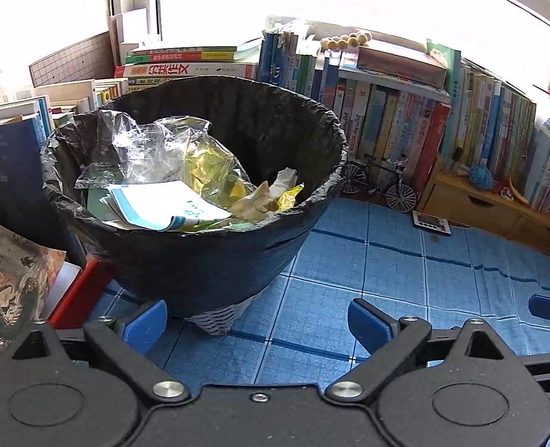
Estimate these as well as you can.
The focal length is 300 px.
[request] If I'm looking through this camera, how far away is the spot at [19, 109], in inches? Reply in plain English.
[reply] From the viewpoint of this photo, the spot at [19, 109] is 10.8 inches away.
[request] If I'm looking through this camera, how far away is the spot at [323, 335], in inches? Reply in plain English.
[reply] From the viewpoint of this photo, the spot at [323, 335] is 15.0 inches away.
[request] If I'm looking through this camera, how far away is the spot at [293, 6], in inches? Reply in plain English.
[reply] From the viewpoint of this photo, the spot at [293, 6] is 24.9 inches away.
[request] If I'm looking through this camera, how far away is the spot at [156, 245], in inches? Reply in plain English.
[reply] From the viewpoint of this photo, the spot at [156, 245] is 6.9 inches away.
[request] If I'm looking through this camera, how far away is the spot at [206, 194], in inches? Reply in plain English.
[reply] From the viewpoint of this photo, the spot at [206, 194] is 11.8 inches away.
